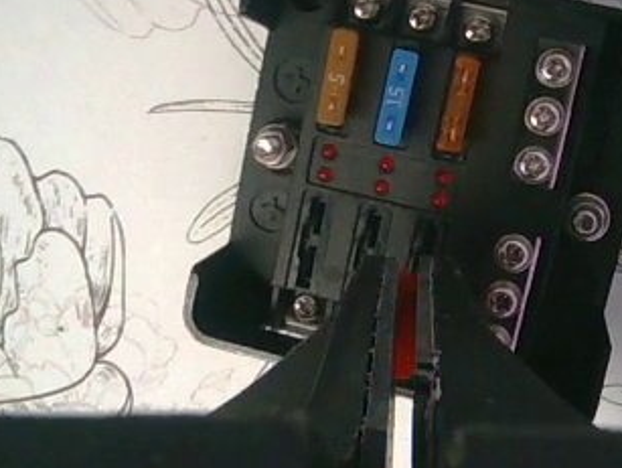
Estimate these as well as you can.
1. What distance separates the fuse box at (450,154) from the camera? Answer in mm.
162 millimetres
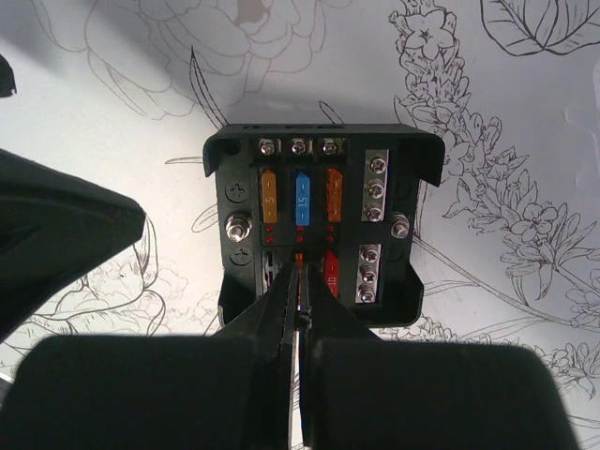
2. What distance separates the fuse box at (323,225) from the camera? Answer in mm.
151 millimetres
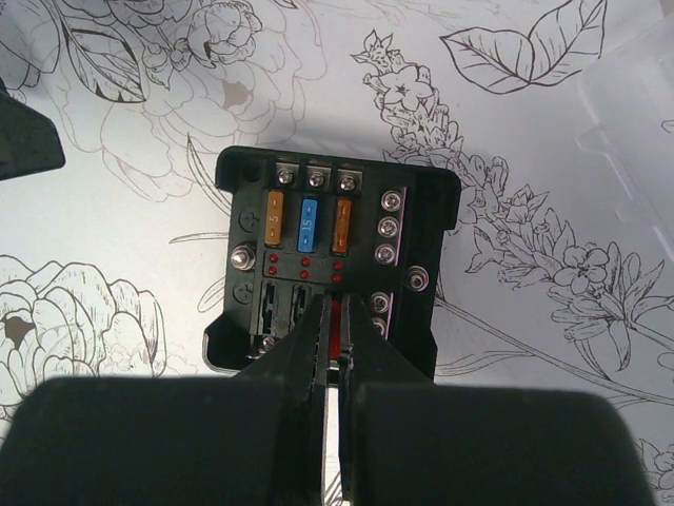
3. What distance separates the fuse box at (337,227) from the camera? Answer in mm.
152 millimetres
